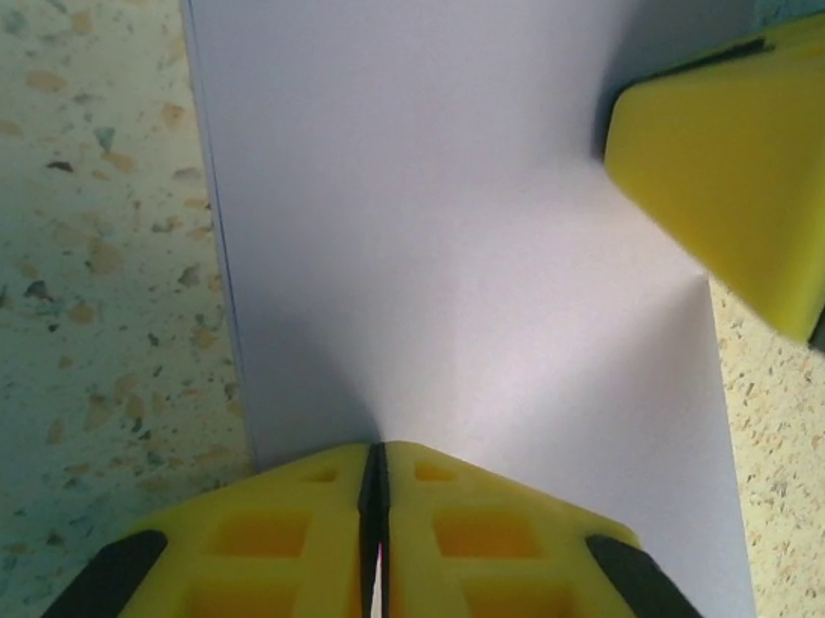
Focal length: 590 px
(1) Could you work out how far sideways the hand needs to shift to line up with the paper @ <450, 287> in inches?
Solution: 0.5 in to the right.
